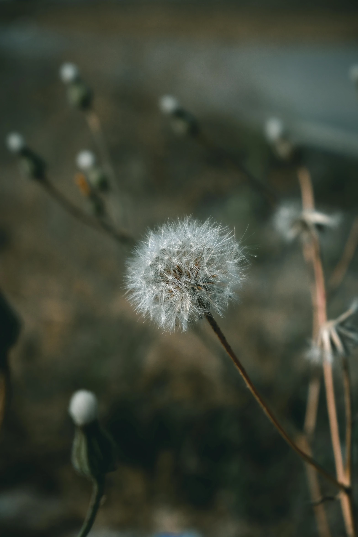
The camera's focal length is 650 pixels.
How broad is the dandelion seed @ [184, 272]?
2.9 centimeters
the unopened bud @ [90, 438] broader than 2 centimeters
No
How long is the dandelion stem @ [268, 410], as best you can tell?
5.0 centimeters
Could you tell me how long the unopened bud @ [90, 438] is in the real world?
2.2 centimeters
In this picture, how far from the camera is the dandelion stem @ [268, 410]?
14.3 centimeters
